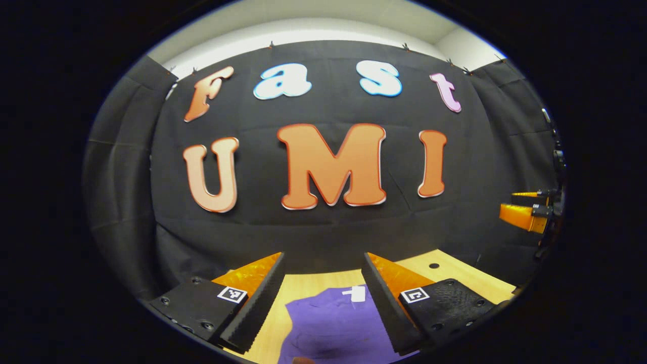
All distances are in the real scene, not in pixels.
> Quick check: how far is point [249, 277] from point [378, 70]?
797 millimetres
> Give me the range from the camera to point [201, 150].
512 millimetres
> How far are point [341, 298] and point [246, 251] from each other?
468 millimetres
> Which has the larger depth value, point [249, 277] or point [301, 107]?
Point [301, 107]
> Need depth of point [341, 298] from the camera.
474 millimetres
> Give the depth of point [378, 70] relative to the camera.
491 millimetres
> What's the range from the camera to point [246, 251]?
618 millimetres
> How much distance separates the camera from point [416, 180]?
614 millimetres
